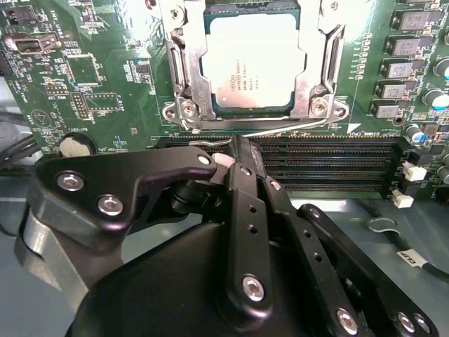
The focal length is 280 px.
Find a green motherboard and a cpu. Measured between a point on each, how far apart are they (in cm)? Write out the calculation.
Green motherboard: at (92, 77), depth ≈ 15.5 cm
Cpu: at (250, 62), depth ≈ 13.4 cm
Gap in the image plane ≈ 8.7 cm
Depth gap = 15.5 − 13.4 = 2.1 cm
Total distance = √(gap in the image plane² + depth gap²) = √(8.7² + 2.1²) = 8.9 cm
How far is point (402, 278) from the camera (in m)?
0.143
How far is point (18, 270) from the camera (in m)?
0.157
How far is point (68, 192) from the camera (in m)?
0.068
